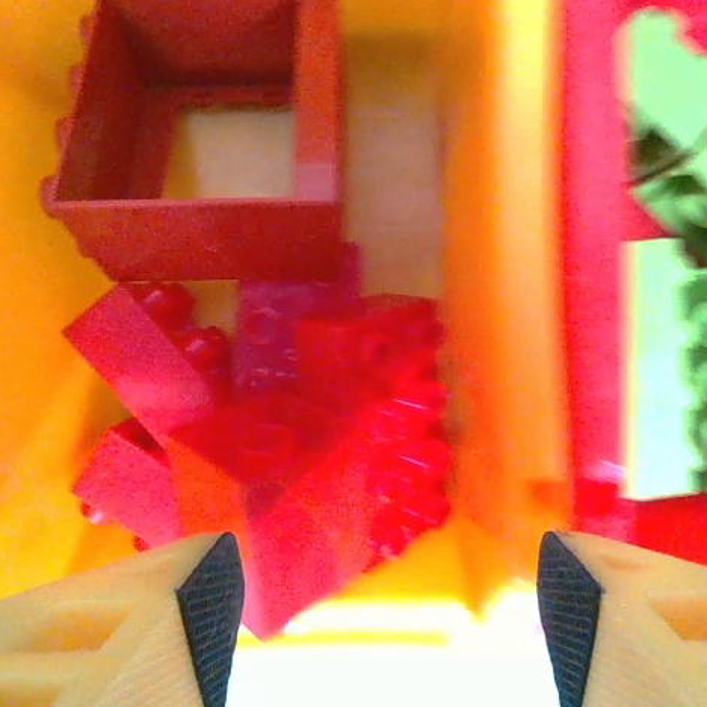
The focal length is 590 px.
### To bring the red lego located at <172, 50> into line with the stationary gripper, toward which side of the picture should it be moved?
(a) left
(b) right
b

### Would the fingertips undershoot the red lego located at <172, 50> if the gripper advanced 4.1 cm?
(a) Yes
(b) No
a

